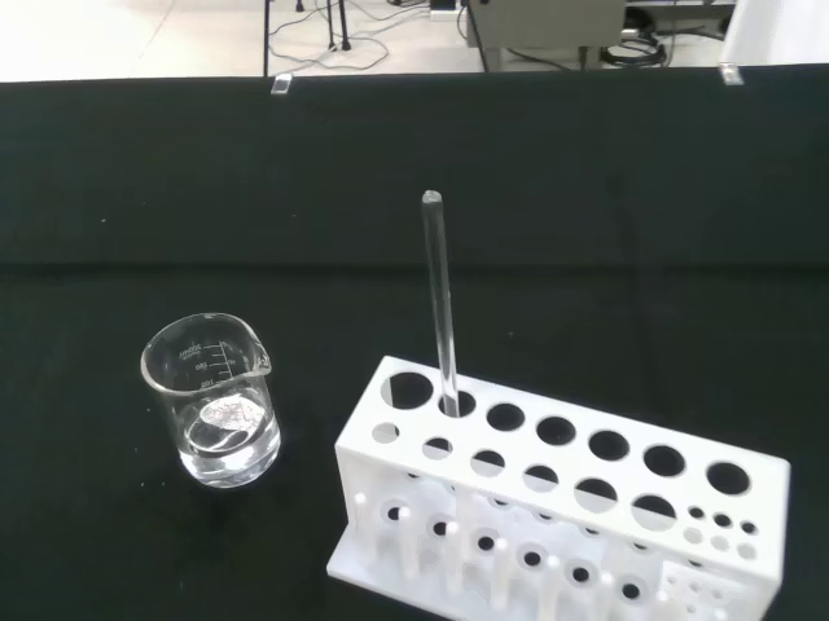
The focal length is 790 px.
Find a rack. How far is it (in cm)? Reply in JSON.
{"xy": [558, 506], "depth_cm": 39.6}
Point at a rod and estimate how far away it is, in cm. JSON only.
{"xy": [441, 304], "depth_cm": 37.6}
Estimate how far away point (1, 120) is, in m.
0.873
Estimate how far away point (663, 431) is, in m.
0.426
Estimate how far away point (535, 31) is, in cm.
233.3
